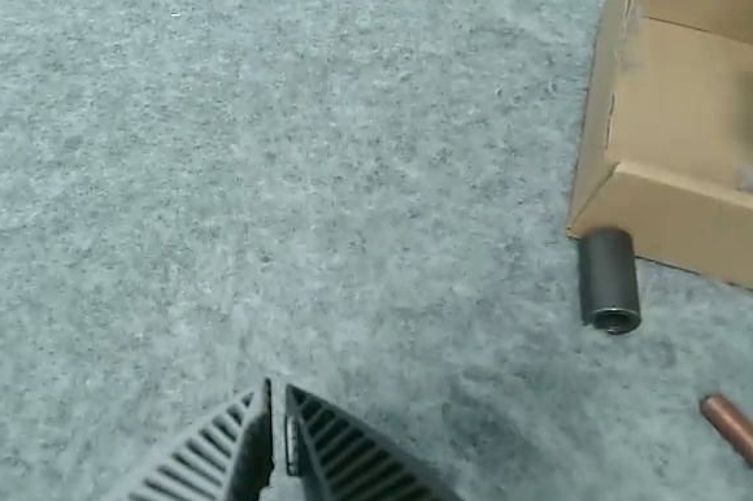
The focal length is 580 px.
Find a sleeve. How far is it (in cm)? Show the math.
Position in the image: (609, 281)
Endpoints: (602, 227), (612, 334)
Size in the image = sqrt((612 - 602)^2 + (334 - 227)^2) = 107 px
Real size ≈ 4.0 cm
Distance = focal length * real size / size in the image = 580 * 4.0 / 107 = 21.7 cm
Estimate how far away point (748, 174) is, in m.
0.24
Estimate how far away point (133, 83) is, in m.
0.24
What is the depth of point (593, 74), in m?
0.25
